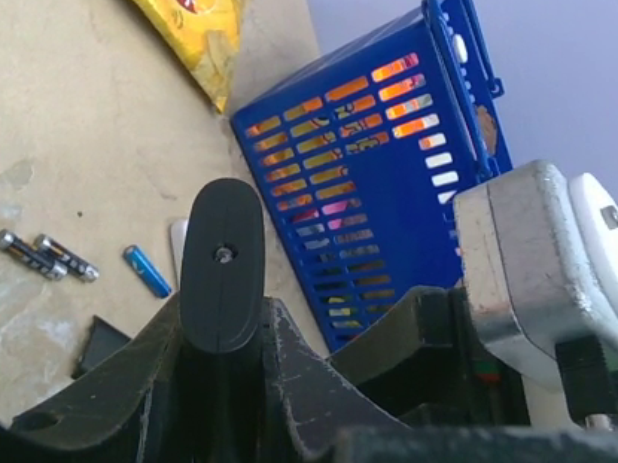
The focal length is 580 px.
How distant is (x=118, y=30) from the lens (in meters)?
0.413

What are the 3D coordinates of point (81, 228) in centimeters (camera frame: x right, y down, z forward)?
(-13.8, -0.2, 34.2)

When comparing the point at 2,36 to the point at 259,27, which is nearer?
the point at 2,36

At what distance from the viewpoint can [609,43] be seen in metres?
0.715

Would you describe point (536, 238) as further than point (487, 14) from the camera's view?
No

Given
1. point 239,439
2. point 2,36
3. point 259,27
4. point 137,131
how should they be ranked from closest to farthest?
point 239,439 → point 2,36 → point 137,131 → point 259,27

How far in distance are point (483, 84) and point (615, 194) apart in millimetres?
216

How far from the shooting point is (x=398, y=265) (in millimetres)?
530

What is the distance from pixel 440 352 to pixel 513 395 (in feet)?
0.073

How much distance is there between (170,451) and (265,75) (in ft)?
1.849

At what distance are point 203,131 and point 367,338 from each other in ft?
1.095

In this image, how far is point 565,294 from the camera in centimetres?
11.6

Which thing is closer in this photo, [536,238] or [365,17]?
[536,238]

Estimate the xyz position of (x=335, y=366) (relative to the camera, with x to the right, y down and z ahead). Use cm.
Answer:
(0.9, 4.8, 20.8)

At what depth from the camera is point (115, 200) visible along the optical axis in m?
0.373

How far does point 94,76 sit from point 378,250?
28.5cm

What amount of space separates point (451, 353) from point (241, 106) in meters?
0.433

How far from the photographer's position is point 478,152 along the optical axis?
0.441 m

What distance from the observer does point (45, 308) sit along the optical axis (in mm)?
307

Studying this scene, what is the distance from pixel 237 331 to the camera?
9.6 centimetres

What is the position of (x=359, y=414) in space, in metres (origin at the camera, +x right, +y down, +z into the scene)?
(0.007, 0.025, 0.081)

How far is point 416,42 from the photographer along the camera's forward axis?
43.2 cm

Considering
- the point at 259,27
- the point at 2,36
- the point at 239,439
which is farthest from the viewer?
the point at 259,27
